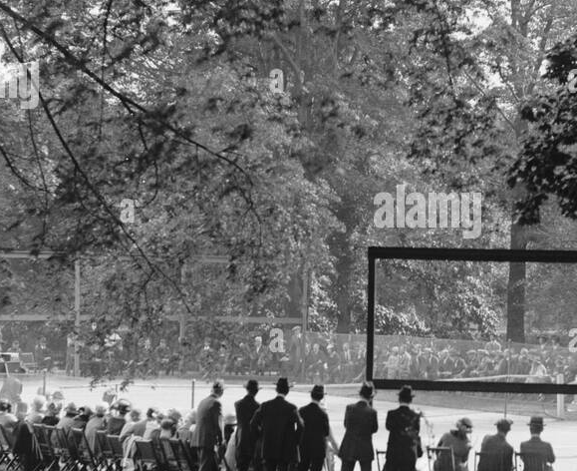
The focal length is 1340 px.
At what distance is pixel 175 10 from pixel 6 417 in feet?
32.7

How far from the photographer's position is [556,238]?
3428cm

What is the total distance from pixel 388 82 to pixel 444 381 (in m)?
3.66

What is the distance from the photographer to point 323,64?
122 ft

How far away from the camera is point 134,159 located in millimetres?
15142

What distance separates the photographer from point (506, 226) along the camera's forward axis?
31.4 meters

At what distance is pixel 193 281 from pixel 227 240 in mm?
925

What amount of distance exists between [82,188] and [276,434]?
3765 mm

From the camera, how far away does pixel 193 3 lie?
15.3 metres

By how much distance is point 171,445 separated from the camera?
19321mm

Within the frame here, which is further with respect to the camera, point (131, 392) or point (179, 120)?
point (131, 392)

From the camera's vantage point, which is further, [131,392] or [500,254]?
[131,392]

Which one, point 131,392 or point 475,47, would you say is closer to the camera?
point 475,47

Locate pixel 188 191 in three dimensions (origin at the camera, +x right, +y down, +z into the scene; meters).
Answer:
(-1.15, -0.51, 15.79)

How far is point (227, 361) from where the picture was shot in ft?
61.4

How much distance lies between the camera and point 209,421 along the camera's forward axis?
726 inches

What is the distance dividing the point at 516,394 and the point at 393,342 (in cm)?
190

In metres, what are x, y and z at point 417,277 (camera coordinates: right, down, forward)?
(1.71, 0.56, 17.72)

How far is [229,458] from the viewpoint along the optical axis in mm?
18461

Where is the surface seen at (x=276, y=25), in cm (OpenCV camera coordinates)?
(-13, -243, 1567)

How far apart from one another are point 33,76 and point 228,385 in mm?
15050
